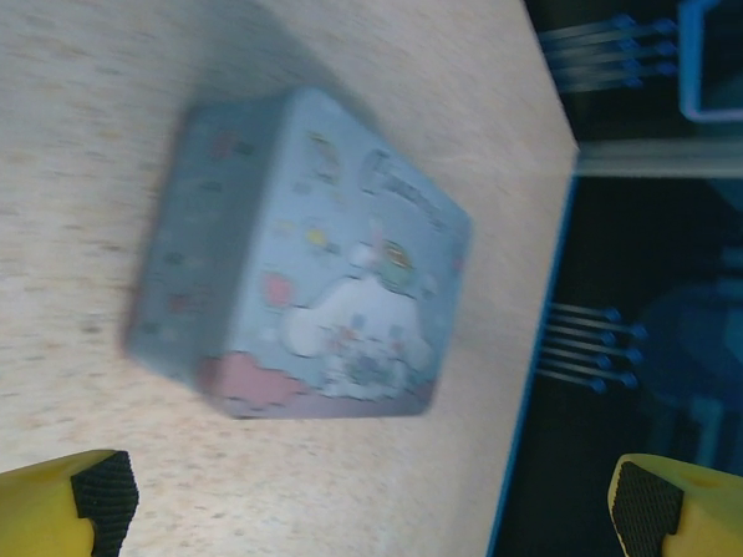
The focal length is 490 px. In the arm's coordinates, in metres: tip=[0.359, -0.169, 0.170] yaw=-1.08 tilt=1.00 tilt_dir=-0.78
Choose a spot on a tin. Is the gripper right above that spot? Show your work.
Tin: at (300, 262)
Where the gripper would land: (22, 336)
Gap right in the image: about 0.072 m
Gap up in the image: about 0.026 m
Image right, in the arm's axes = (cos(yaw), sin(yaw)) = (cos(-1.08), sin(-1.08)) = (0.471, -0.882)
Image up, in the arm's axes = (-sin(yaw), cos(yaw)) = (0.882, 0.471)
Move = gap right * image right + gap up * image up = 0.072 * (0.471, -0.882) + 0.026 * (0.882, 0.471) = (0.057, -0.051) m
Target = tip + move = (0.359, -0.169) + (0.057, -0.051) = (0.416, -0.220) m
Length of the move = sqrt(0.057^2 + (-0.051)^2) = 0.076 m
Lined up (within 0.02 m)? 0.076 >= 0.02, so no
